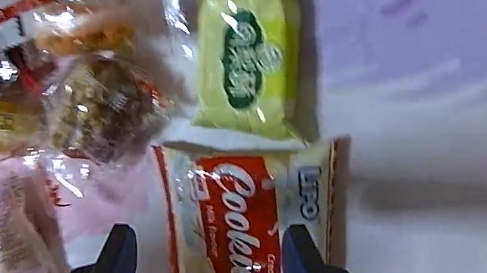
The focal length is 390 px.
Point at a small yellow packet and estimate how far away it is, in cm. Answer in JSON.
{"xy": [251, 14], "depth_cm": 14.3}
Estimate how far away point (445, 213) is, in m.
0.135
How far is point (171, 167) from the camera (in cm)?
17.7
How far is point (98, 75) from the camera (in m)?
0.167
